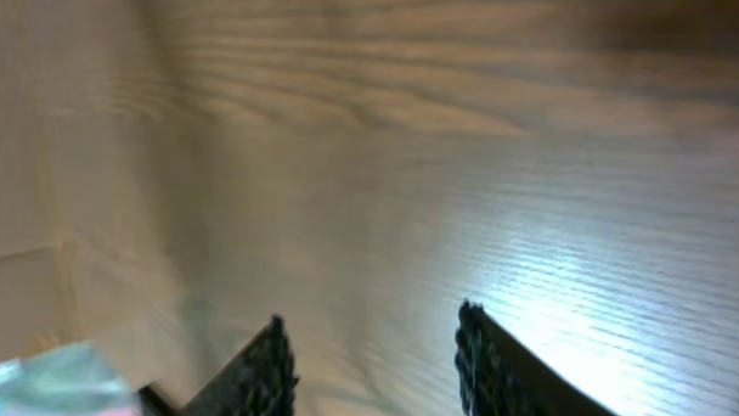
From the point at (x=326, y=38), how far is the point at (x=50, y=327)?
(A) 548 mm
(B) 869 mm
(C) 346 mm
B

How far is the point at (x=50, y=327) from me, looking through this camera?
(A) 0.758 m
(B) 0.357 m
A

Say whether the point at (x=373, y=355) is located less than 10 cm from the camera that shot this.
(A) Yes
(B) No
B

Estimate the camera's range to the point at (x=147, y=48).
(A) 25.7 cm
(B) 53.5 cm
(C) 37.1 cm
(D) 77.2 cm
C

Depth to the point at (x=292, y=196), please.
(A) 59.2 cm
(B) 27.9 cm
B

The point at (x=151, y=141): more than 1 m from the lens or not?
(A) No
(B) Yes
A

